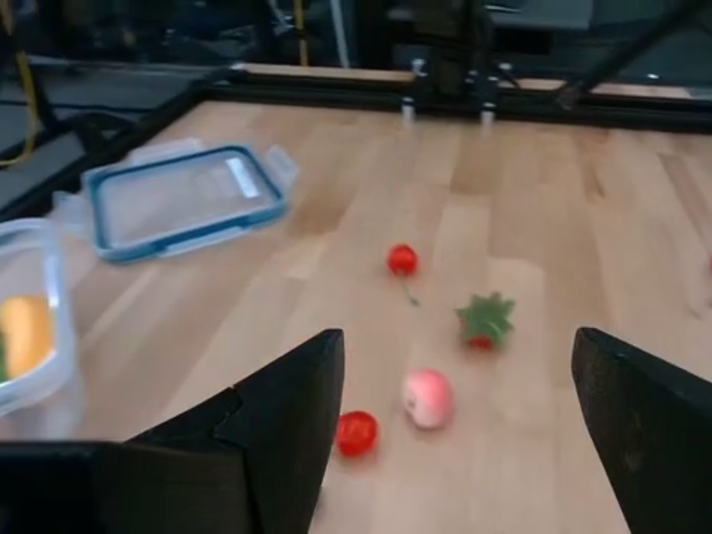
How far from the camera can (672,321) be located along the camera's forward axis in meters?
0.330

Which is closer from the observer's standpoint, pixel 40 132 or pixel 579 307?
pixel 579 307

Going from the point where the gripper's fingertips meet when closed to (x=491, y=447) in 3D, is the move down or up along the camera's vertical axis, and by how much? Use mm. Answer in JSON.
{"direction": "down", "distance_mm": 83}

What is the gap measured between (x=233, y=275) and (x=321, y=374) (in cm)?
32.9

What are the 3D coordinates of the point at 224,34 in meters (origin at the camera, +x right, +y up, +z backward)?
(-0.819, 1.467, -3.138)

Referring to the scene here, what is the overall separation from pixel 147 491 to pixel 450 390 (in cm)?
25.2

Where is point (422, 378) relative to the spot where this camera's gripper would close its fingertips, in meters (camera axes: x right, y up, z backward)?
(0.018, -0.046, -0.172)

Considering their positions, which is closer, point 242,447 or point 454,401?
point 242,447

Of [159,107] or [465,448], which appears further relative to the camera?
[159,107]

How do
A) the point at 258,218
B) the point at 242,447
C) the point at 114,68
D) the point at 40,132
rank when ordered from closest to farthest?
1. the point at 242,447
2. the point at 258,218
3. the point at 40,132
4. the point at 114,68

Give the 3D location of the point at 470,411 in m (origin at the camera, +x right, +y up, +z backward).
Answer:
(0.071, -0.089, -0.288)

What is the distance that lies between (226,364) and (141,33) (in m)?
3.862

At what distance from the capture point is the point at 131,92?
3.434 m

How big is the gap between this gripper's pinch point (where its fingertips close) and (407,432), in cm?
19.0

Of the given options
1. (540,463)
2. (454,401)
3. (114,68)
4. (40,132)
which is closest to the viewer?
(540,463)

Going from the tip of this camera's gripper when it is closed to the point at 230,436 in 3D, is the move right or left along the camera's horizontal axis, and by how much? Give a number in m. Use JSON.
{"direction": "left", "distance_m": 0.038}

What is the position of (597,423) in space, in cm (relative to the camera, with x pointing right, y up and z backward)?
(4.7, -3.1, -8.9)

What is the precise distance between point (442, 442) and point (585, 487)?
0.262ft

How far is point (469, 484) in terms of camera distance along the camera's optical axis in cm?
25.2

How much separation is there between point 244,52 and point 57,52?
173.8cm

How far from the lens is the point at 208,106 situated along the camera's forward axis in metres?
0.725

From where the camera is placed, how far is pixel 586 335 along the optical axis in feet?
0.320

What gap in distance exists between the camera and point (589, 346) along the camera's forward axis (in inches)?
3.64

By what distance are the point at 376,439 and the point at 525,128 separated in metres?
0.485

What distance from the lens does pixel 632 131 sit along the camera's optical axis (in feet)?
1.943

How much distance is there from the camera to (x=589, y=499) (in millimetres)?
239

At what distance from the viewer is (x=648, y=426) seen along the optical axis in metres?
0.072
